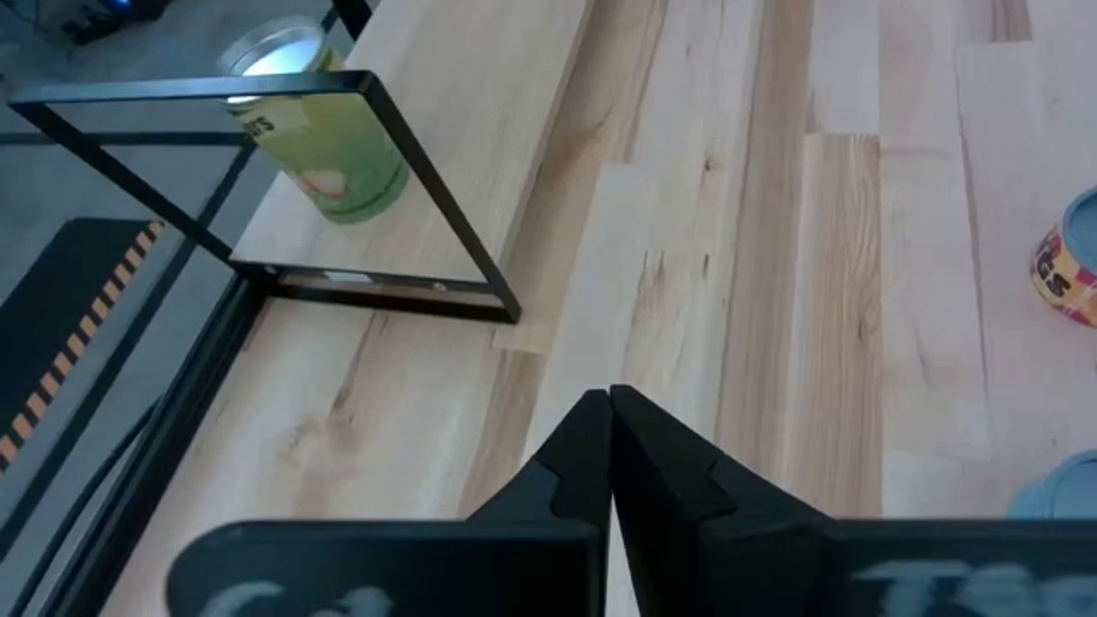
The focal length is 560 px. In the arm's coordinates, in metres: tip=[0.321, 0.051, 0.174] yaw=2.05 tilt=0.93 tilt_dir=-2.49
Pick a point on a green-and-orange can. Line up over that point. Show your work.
Green-and-orange can: at (321, 134)
Going straight down, the gripper lands at: (665, 559)
Gap right in the image ≈ -0.158 m
Gap up in the image ≈ 0.206 m
Image right, in the arm's axes = (cos(yaw), sin(yaw)) = (cos(2.05), sin(2.05)) = (-0.461, 0.887)
Image up, in the arm's axes = (-sin(yaw), cos(yaw)) = (-0.887, -0.461)
Move = gap right * image right + gap up * image up = -0.158 * (-0.461, 0.887) + 0.206 * (-0.887, -0.461) = (-0.110, -0.235) m
New position = tip + move = (0.321, 0.051) + (-0.110, -0.235) = (0.211, -0.184) m
Distance to move = sqrt((-0.110)^2 + (-0.235)^2) = 0.259 m
Lined up already (within 0.02 m)? 0.259 >= 0.02, so no
